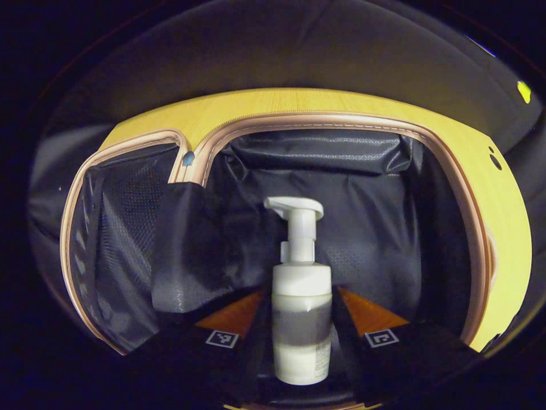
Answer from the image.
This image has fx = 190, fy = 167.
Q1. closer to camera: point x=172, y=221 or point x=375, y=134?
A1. point x=172, y=221

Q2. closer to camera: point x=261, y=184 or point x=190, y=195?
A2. point x=190, y=195

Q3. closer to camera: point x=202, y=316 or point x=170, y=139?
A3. point x=202, y=316

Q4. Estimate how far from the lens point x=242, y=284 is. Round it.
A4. 14 centimeters

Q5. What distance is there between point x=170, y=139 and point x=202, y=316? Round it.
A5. 19 centimeters

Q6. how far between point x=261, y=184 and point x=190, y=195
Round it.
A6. 8 centimeters

